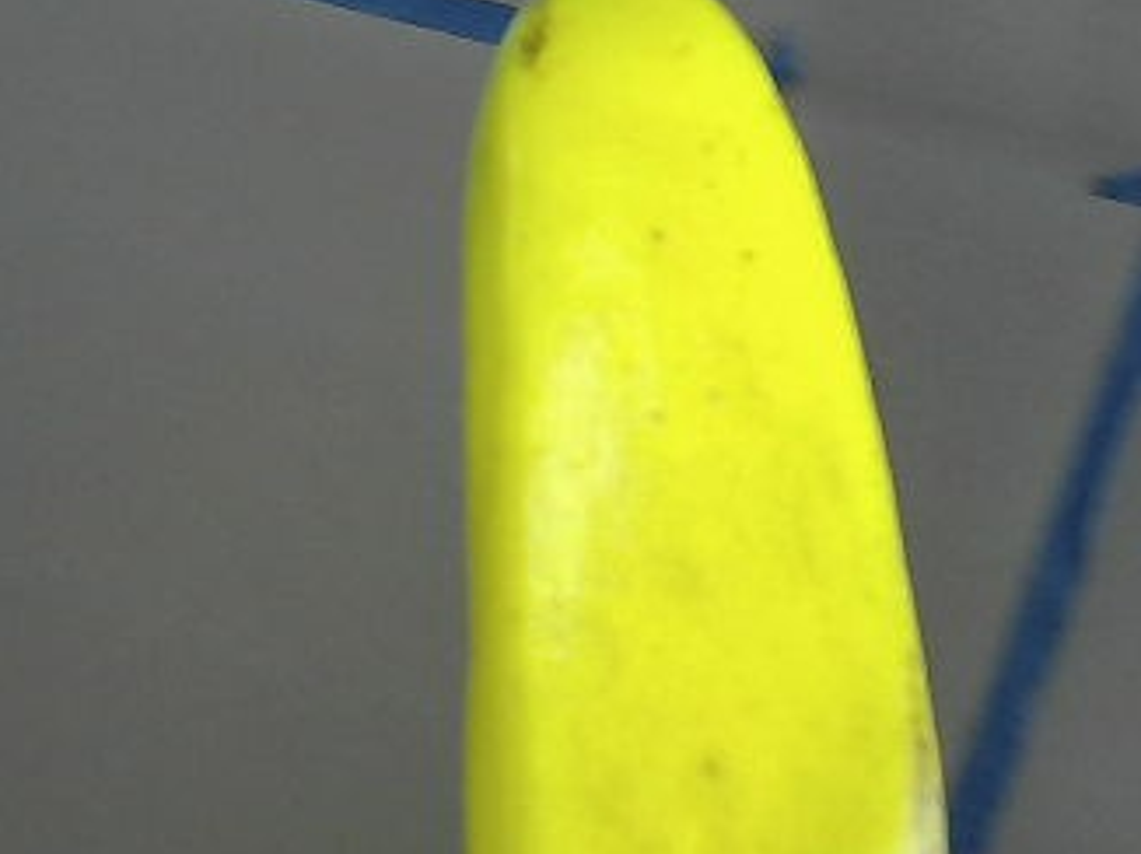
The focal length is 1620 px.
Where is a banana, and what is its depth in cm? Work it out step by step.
Location: (705, 764)
Edges: (475, 630), (912, 609)
Size in pixels = sqrt((912 - 475)^2 + (630 - 609)^2) = 438 px
True size ≈ 4.2 cm
Distance = focal length * true size / size in pixels = 1620 * 4.2 / 438 = 15.5 cm
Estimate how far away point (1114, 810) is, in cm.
30.4
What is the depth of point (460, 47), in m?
0.39
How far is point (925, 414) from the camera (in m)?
0.33
